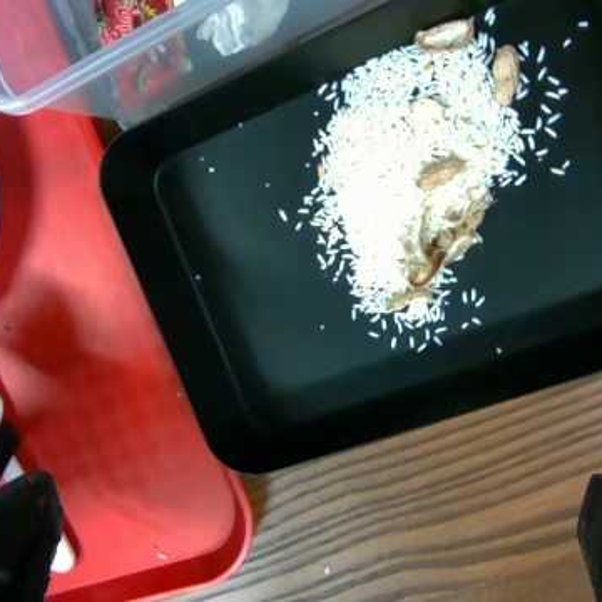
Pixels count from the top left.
[INFO] the red tray located at <54, 311> depth along approach from the gripper tips: 22.3 centimetres
[INFO] sideways offset of the red tray located at <54, 311> from fingertips: left by 16.3 centimetres
